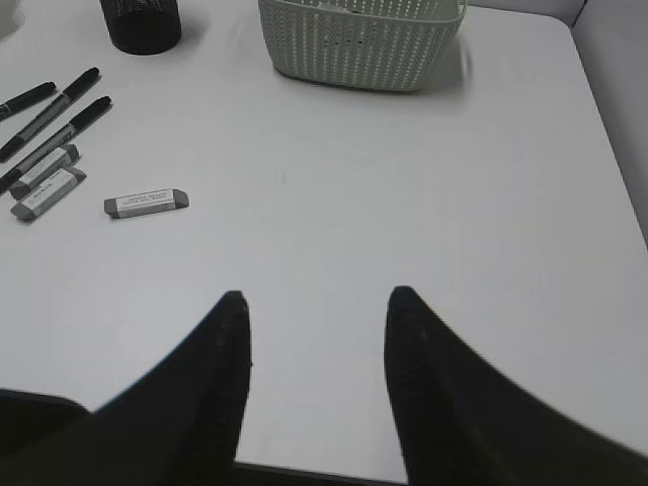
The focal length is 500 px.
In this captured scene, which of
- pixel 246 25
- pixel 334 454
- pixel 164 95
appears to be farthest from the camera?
pixel 246 25

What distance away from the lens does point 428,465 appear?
0.09 meters

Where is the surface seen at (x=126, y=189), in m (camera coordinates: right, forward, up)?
(-0.161, 0.403, 0.028)

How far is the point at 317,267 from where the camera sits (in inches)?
14.63

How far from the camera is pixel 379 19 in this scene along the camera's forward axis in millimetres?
432

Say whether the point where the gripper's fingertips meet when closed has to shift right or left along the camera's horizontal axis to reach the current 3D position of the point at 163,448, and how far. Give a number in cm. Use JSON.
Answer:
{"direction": "left", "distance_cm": 1.9}

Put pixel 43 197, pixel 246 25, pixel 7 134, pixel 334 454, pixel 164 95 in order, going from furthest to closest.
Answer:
pixel 246 25 → pixel 164 95 → pixel 7 134 → pixel 43 197 → pixel 334 454

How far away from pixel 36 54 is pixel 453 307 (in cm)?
46.5

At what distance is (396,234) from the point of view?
0.40 m

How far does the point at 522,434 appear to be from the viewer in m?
0.07

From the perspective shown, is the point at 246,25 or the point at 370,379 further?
the point at 246,25

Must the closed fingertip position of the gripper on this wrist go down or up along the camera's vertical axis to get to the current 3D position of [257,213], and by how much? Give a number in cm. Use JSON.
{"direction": "up", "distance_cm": 3.4}

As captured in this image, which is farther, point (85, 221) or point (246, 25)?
point (246, 25)

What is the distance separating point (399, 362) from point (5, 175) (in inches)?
15.56

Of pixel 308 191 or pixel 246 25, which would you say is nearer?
pixel 308 191

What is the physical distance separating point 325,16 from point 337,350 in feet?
0.93

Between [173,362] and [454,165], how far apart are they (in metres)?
0.40

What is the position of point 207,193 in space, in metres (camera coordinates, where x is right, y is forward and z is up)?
(-0.097, 0.407, 0.025)

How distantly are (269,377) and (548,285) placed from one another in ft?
0.72

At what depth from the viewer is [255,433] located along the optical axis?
0.30 m

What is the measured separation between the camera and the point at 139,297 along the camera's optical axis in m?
0.35

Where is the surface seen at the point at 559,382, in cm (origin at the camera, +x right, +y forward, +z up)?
(15.6, 33.4, -10.6)

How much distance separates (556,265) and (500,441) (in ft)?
1.19

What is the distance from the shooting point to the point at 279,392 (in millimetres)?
316

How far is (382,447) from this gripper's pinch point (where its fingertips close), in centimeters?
21.4

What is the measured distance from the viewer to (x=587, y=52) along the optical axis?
591 mm

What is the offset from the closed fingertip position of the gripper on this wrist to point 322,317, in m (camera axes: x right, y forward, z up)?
(-0.001, 0.227, -0.040)
